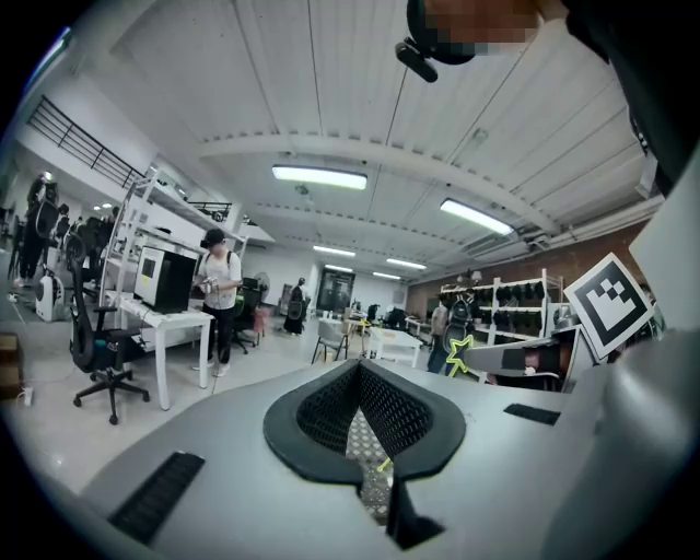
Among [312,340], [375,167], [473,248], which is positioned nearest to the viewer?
[375,167]

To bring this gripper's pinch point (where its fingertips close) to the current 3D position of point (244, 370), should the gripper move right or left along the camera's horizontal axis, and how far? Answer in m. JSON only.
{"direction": "left", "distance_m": 1.383}

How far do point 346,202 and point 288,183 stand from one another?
106.6cm

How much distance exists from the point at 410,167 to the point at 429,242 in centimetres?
240.0

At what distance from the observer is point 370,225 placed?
349.1 centimetres

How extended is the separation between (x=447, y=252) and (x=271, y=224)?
4.770m

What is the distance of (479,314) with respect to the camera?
275.3 cm

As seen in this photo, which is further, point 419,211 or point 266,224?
point 266,224

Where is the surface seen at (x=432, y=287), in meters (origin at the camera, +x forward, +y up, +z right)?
(5.194, -0.260, 2.618)

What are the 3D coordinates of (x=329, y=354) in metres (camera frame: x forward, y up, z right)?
(2.946, -1.433, -0.455)

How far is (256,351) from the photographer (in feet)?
7.684

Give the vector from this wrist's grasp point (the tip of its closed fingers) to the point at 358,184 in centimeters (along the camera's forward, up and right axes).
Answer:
(164.7, 115.4, 4.2)

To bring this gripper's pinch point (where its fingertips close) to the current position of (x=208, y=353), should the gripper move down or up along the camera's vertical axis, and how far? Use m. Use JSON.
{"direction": "down", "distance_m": 0.840}

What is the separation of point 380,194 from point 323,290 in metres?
3.678

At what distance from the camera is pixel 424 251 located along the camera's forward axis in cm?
432.1

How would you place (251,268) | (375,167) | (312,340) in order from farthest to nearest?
(251,268) → (312,340) → (375,167)

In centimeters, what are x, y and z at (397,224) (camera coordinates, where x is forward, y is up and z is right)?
(329.7, 114.2, 91.2)

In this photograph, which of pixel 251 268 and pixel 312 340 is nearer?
pixel 312 340

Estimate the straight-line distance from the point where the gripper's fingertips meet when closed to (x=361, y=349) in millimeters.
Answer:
4048

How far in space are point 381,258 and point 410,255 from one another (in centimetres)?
91.1

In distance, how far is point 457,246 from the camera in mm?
3463

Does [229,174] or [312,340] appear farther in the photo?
[312,340]

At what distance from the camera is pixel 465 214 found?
1.798 metres

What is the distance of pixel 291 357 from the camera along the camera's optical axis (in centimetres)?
253.0

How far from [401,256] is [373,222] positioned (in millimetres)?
2013

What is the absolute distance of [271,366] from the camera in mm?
2013

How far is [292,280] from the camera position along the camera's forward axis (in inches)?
197.71
